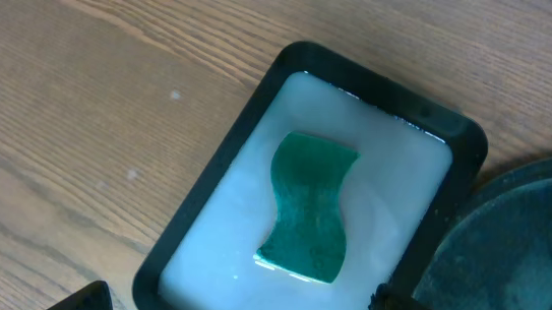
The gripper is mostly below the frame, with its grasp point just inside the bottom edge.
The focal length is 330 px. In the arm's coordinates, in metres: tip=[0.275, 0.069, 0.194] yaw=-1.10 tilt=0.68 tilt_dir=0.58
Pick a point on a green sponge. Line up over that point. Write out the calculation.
Green sponge: pixel (303, 248)
Going straight down, the gripper lands at: (258, 271)
Offset right in the picture ~ 0.037 m
Offset up in the picture ~ 0.019 m
Picture right, in the arm's axes = (cos(yaw), sin(yaw)) = (cos(-1.10), sin(-1.10)) = (0.454, -0.891)
Picture up, in the arm's axes = (-sin(yaw), cos(yaw)) = (0.891, 0.454)
Move = offset right * picture right + offset up * picture up = 0.037 * (0.454, -0.891) + 0.019 * (0.891, 0.454) = (0.034, -0.024) m
Target = tip + move = (0.275, 0.069) + (0.034, -0.024) = (0.309, 0.045) m
Distance to move = sqrt(0.034**2 + (-0.024)**2) = 0.042 m
Lined up already (within 0.02 m)? 0.042 >= 0.02, so no
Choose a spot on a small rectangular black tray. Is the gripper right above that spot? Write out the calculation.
Small rectangular black tray: pixel (305, 56)
Going straight down, the gripper lands at: (258, 271)
Offset right in the picture ~ 0.042 m
Offset up in the picture ~ 0.189 m
Picture right, in the arm's axes = (cos(yaw), sin(yaw)) = (cos(-1.10), sin(-1.10)) = (0.454, -0.891)
Picture up, in the arm's axes = (-sin(yaw), cos(yaw)) = (0.891, 0.454)
Move = offset right * picture right + offset up * picture up = 0.042 * (0.454, -0.891) + 0.189 * (0.891, 0.454) = (0.187, 0.048) m
Target = tip + move = (0.275, 0.069) + (0.187, 0.048) = (0.462, 0.117) m
Distance to move = sqrt(0.187**2 + 0.048**2) = 0.193 m
Lined up (within 0.02 m)? 0.193 >= 0.02, so no
